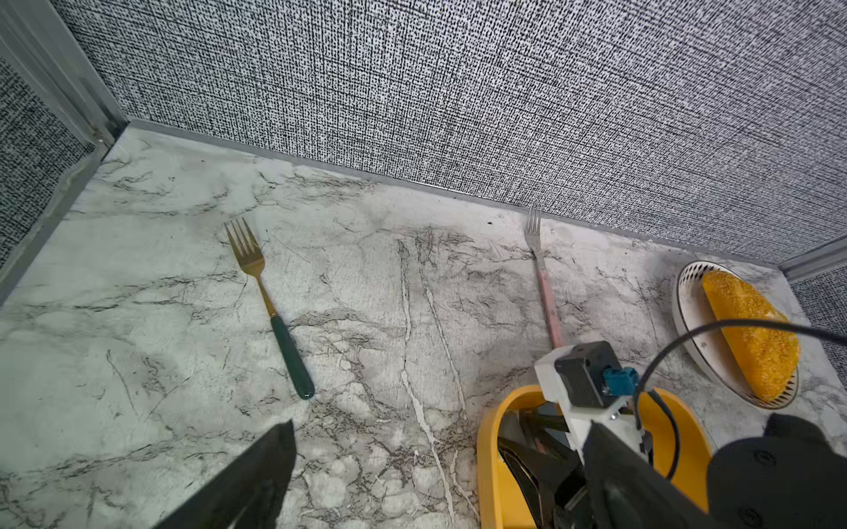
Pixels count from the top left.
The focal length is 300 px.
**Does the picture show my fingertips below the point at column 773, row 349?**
yes

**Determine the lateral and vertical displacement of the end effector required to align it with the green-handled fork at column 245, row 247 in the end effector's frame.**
20.0cm left, then 3.5cm down

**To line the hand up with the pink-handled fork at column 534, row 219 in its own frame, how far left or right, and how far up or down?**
15.3cm right, then 5.1cm down

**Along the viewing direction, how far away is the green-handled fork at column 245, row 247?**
31.6cm

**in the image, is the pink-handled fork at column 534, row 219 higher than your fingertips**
yes

